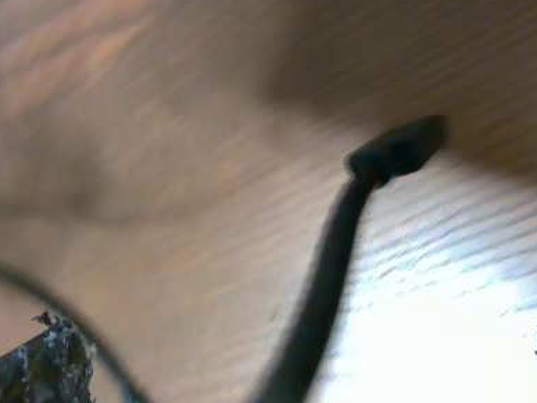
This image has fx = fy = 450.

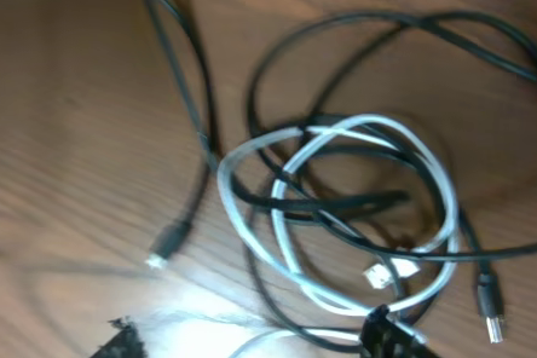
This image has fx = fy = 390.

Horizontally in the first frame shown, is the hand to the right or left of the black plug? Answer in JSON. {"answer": "left"}
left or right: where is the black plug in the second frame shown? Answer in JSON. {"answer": "left"}
